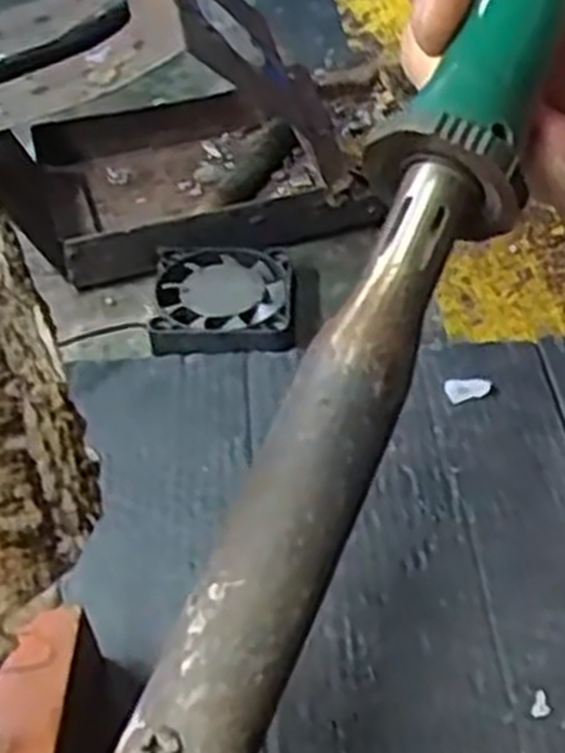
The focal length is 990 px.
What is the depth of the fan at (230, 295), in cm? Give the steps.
Opposite edges: (154, 297), (294, 297)
Actual size ≈ 4.2 cm
Size in the image = 294 - 154 = 140 px
Distance from the camera = focal length · actual size / size in the image = 990 · 4.2 / 140 = 29.7 cm
